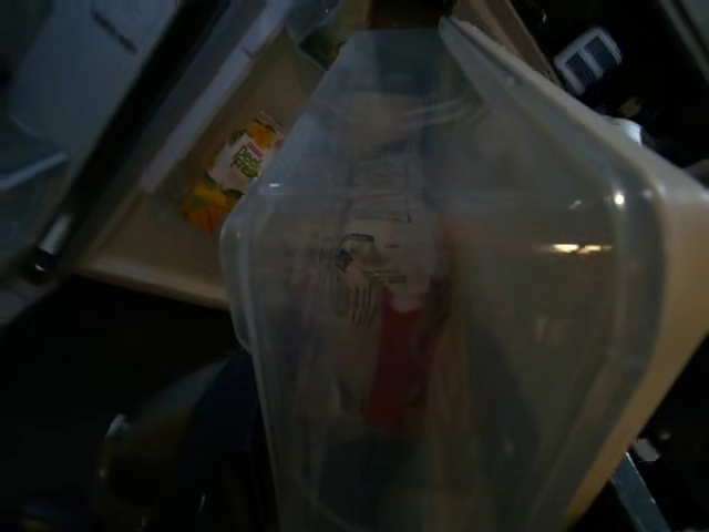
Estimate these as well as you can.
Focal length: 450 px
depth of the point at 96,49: 58.4 centimetres.
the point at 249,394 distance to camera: 7.1 centimetres.
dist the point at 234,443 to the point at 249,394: 0.8 centimetres.
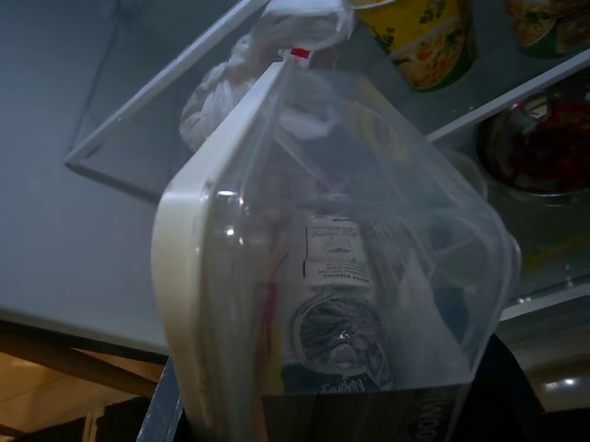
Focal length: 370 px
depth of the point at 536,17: 25.5 centimetres.
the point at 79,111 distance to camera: 32.0 centimetres.
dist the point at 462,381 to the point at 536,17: 28.7 centimetres.
